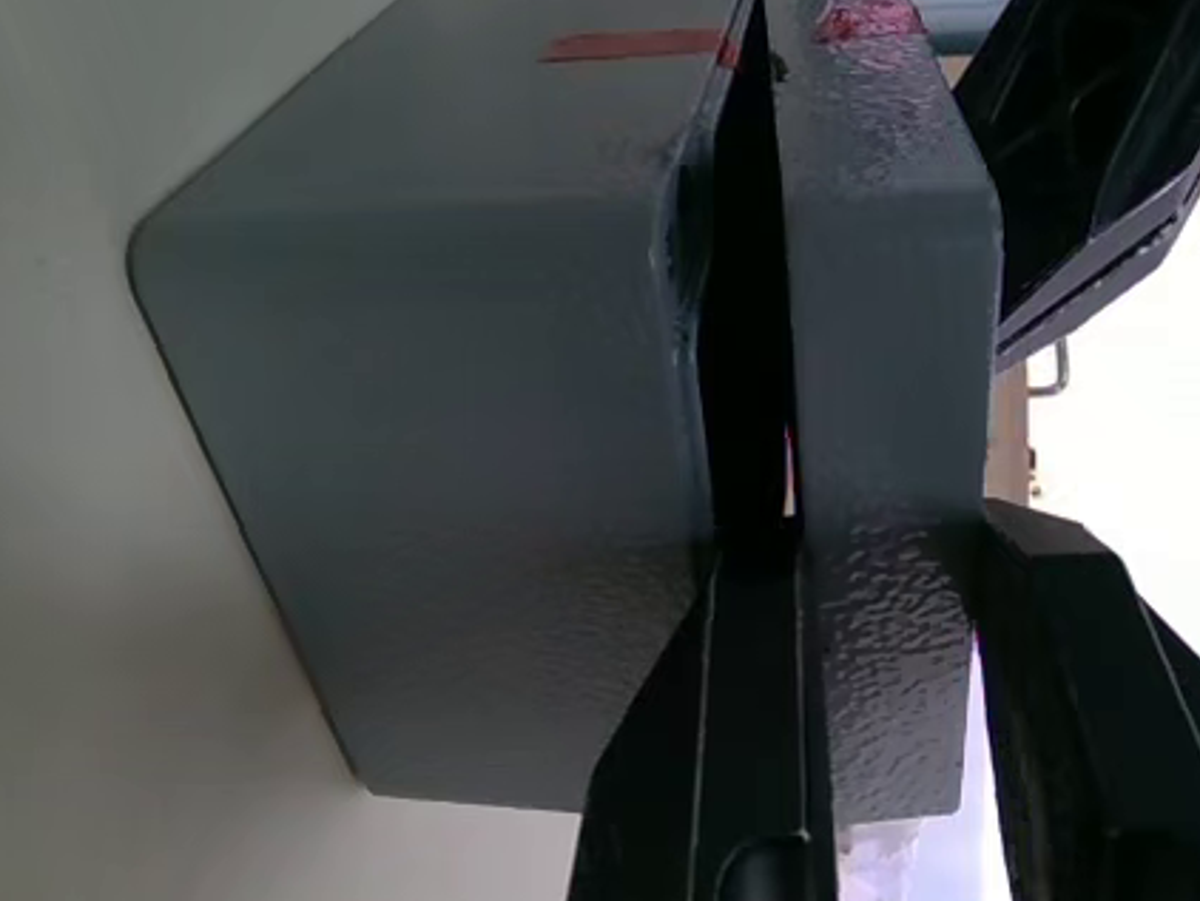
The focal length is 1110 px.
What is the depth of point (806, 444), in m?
0.088
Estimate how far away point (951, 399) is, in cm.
8.6
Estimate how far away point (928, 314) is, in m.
0.082
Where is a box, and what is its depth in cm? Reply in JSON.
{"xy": [462, 370], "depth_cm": 8.4}
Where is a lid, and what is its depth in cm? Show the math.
Pixel: (885, 228)
Endpoints: (798, 387), (991, 374)
Apparent span = sqrt((991 - 798)^2 + (387 - 374)^2) = 193 px
Physical span: about 1.5 cm
Depth = focal length * physical span / apparent span = 1110 * 1.5 / 193 = 8.6 cm
